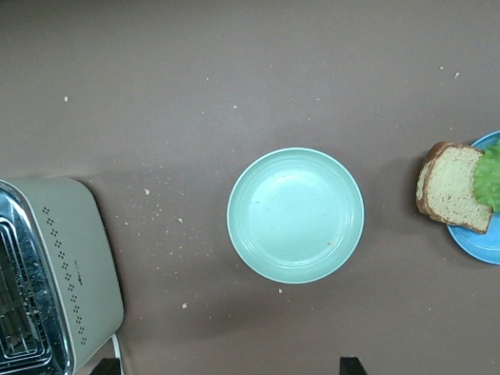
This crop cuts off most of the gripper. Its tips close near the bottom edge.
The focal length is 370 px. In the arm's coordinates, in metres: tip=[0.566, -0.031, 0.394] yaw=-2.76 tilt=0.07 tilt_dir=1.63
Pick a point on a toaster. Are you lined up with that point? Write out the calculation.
Toaster: pixel (63, 268)
Going straight down, the gripper lands at: (254, 225)
Offset right in the picture ≈ -0.212 m
Offset up in the picture ≈ -0.021 m
Picture right, in the arm's axes = (cos(yaw), sin(yaw)) = (cos(-2.76), sin(-2.76)) = (-0.928, -0.372)
Picture up, in the arm's axes = (-sin(yaw), cos(yaw)) = (0.372, -0.928)
Move = offset right × picture right + offset up × picture up = -0.212 × (-0.928, -0.372) + (-0.021) × (0.372, -0.928) = (0.189, 0.098) m
Goal = tip + move = (0.566, -0.031) + (0.189, 0.098) = (0.755, 0.067) m
Distance to move = √(0.189² + 0.098²) = 0.213 m
Lined up (within 0.02 m)? 0.213 ≥ 0.02, so no
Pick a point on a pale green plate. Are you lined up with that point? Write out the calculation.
Pale green plate: pixel (295, 216)
Going straight down, the gripper lands at: (254, 225)
Offset right in the picture ≈ 0.062 m
Offset up in the picture ≈ 0.012 m
Picture right, in the arm's axes = (cos(yaw), sin(yaw)) = (cos(-2.76), sin(-2.76)) = (-0.928, -0.372)
Picture up, in the arm's axes = (-sin(yaw), cos(yaw)) = (0.372, -0.928)
Move = offset right × picture right + offset up × picture up = 0.062 × (-0.928, -0.372) + 0.012 × (0.372, -0.928) = (-0.053, -0.034) m
Goal = tip + move = (0.566, -0.031) + (-0.053, -0.034) = (0.513, -0.065) m
Distance to move = √((-0.053)² + (-0.034)²) = 0.063 m
Lined up (within 0.02 m)? 0.063 ≥ 0.02, so no
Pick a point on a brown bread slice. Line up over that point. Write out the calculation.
Brown bread slice: pixel (452, 187)
Going straight down, the gripper lands at: (254, 225)
Offset right in the picture ≈ 0.271 m
Offset up in the picture ≈ 0.053 m
Picture right, in the arm's axes = (cos(yaw), sin(yaw)) = (cos(-2.76), sin(-2.76)) = (-0.928, -0.372)
Picture up, in the arm's axes = (-sin(yaw), cos(yaw)) = (0.372, -0.928)
Move = offset right × picture right + offset up × picture up = 0.271 × (-0.928, -0.372) + 0.053 × (0.372, -0.928) = (-0.232, -0.150) m
Goal = tip + move = (0.566, -0.031) + (-0.232, -0.150) = (0.334, -0.181) m
Distance to move = √((-0.232)² + (-0.150)²) = 0.276 m
Lined up already (within 0.02 m)? 0.276 ≥ 0.02, so no
